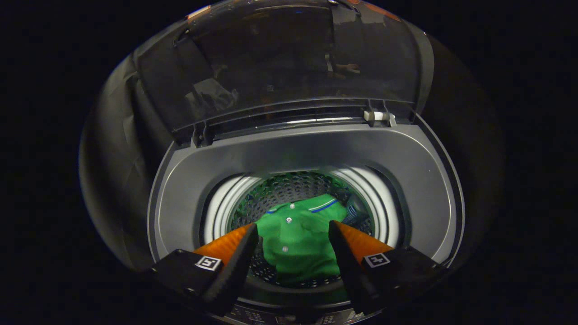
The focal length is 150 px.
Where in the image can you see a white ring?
(221, 207)

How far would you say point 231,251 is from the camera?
3.45 inches

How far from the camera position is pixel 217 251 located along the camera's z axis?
0.082 m

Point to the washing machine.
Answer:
[280, 153]

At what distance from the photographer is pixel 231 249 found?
0.090 metres

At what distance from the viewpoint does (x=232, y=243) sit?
0.100m

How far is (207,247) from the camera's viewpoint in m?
0.085

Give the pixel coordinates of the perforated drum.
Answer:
[289,185]

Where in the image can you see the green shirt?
(298, 239)

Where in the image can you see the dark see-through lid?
(289, 59)

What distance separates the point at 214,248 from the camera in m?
0.086
